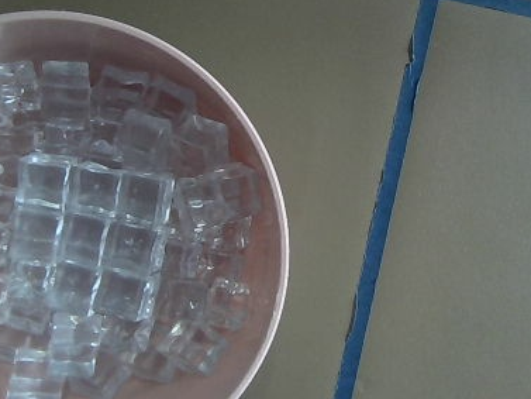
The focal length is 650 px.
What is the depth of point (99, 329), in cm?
31.9
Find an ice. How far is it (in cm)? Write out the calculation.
Location: (64, 79)
Edges: (65, 62), (65, 126)
Size in pixels = 126 - 62 = 64 px
Actual size ~ 3.1 cm
Depth = focal length * actual size / size in pixels = 650 * 3.1 / 64 = 31.5 cm
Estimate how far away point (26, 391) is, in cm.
31.9
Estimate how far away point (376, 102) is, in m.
0.370
